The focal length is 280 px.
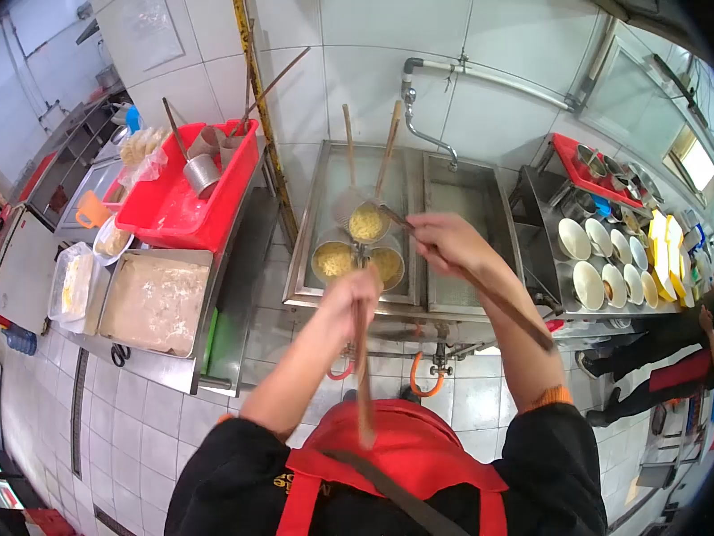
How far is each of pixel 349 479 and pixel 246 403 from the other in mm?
210

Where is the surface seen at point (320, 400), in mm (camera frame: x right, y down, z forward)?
(-180, 678, 1289)

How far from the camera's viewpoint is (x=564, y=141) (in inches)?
25.88

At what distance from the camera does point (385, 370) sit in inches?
51.89

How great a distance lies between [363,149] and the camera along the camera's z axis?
819 mm

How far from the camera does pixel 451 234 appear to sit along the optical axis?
0.32m

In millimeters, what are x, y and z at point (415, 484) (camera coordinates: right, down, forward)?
(65, 222, 214)

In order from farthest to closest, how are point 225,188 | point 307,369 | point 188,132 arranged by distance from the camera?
point 188,132, point 225,188, point 307,369

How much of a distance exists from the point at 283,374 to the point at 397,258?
392mm

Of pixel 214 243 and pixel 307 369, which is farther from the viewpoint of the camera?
pixel 214 243

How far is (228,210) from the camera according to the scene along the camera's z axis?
26.15 inches

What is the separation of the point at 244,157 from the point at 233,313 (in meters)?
0.52

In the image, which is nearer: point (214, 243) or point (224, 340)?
point (214, 243)

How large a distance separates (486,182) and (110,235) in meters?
1.34

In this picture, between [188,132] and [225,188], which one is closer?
[225,188]

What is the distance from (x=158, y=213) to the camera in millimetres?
709

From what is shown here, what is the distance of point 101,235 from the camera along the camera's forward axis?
613 millimetres

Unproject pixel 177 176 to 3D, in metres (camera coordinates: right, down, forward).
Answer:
(-0.607, -0.315, 0.751)

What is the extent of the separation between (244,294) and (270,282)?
0.67 metres

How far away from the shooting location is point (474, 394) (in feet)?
4.36

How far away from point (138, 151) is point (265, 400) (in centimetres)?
97.1

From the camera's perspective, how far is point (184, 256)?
659mm

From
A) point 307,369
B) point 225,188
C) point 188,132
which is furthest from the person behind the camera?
point 188,132
